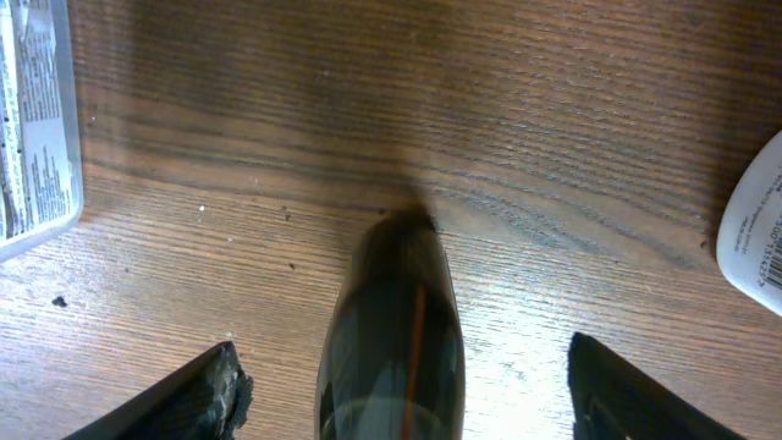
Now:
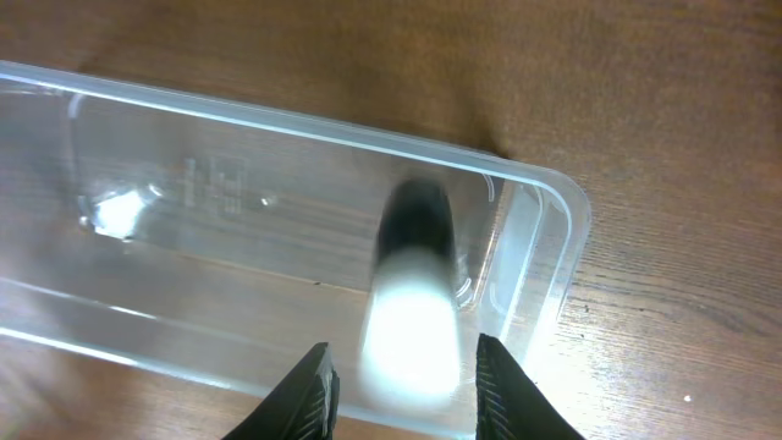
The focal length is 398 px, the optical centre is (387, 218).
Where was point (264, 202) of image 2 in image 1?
out of view
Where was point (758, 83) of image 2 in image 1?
out of view
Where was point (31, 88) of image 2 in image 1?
out of view
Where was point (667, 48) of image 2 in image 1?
out of view
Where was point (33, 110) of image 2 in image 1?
out of view
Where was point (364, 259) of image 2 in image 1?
out of view
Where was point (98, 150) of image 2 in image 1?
out of view
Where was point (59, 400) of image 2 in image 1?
out of view
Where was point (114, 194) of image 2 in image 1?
out of view
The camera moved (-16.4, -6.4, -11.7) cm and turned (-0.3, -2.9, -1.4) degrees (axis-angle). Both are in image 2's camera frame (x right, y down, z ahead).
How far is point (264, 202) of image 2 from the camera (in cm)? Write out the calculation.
Same point in image 1: out of view, so can't triangulate
Depth ≈ 26.8 cm
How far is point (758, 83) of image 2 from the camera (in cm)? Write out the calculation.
Same point in image 1: out of view, so can't triangulate
Depth ≈ 21.3 cm
